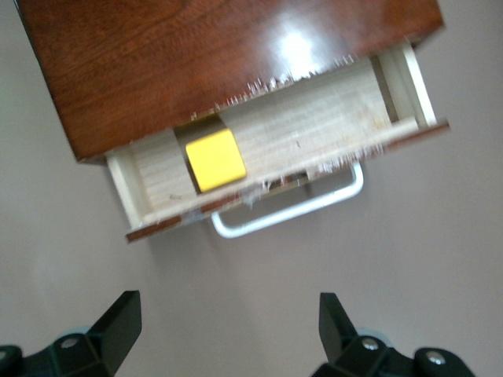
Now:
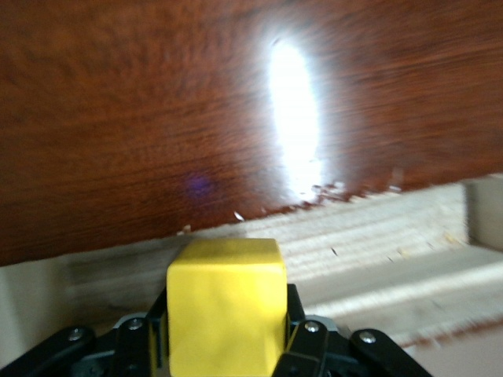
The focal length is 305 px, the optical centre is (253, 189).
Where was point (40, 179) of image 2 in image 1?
[129, 103]
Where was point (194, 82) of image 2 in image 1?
[185, 48]
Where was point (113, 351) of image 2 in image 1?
on the gripper
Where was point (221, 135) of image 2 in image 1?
[200, 69]
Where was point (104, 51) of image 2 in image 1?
[146, 44]
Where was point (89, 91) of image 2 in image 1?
[143, 62]
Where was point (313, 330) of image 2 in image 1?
on the gripper
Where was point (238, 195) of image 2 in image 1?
[213, 94]
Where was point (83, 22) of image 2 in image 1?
[136, 35]
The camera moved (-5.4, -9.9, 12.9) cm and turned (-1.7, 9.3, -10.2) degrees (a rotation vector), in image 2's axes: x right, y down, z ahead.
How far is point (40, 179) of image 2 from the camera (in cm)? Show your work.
In image 1: (129, 103)
Lens distortion: small
Without the rotation = (129, 103) rotated by (1.7, -9.3, 10.2) degrees = (86, 58)
Disparity in y = 58 − 179 = -121 px
Pixels from centre = 58 − 189 = -131 px
Depth = (focal length × move down − pixels from centre × move ahead) ÷ disparity = (305 × (-9.9) − (-131) × 12.9) ÷ (-121) = (-3019.5 − (-1689.9)) ÷ (-121) = -1329.6 ÷ (-121) = 11.0 cm
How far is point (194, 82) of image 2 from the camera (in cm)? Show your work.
In image 1: (185, 48)
Lens distortion: small
Without the rotation = (185, 48) rotated by (1.7, -9.3, 10.2) degrees = (159, 15)
Disparity in y = 15 − 82 = -67 px
Pixels from centre = 15 − 189 = -174 px
Depth = (focal length × move down − pixels from centre × move ahead) ÷ disparity = (305 × (-9.9) − (-174) × 12.9) ÷ (-67) = (-3019.5 − (-2244.6)) ÷ (-67) = -774.9 ÷ (-67) = 11.6 cm
